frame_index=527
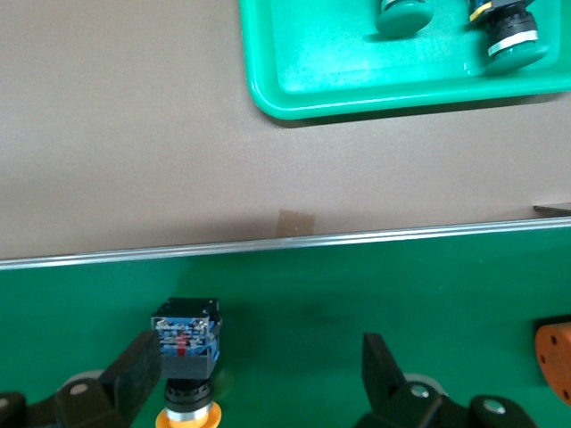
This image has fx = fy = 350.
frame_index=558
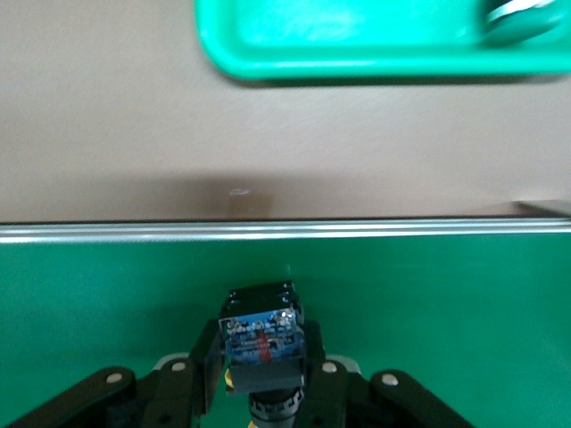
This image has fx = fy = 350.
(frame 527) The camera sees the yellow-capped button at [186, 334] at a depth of 19.0 centimetres.
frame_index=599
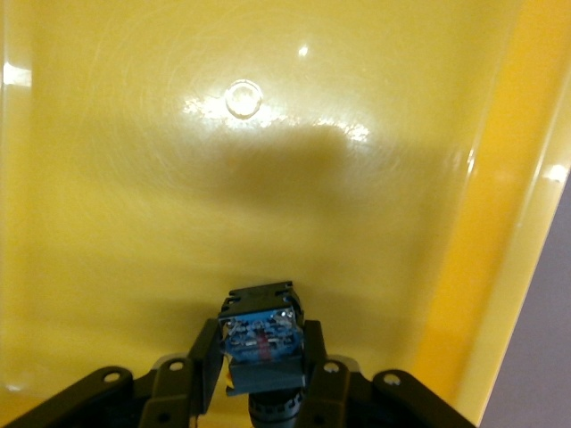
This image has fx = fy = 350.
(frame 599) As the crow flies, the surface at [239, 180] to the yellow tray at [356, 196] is 5.5 centimetres.
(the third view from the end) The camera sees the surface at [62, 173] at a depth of 28.5 centimetres.
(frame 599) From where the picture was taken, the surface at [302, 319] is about 15.1 centimetres away.
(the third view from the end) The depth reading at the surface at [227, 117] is 27.3 centimetres.
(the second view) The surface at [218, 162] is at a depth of 23.5 centimetres.
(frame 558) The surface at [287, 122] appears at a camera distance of 23.0 centimetres.
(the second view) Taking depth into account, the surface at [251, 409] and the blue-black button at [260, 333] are 4.2 centimetres apart.
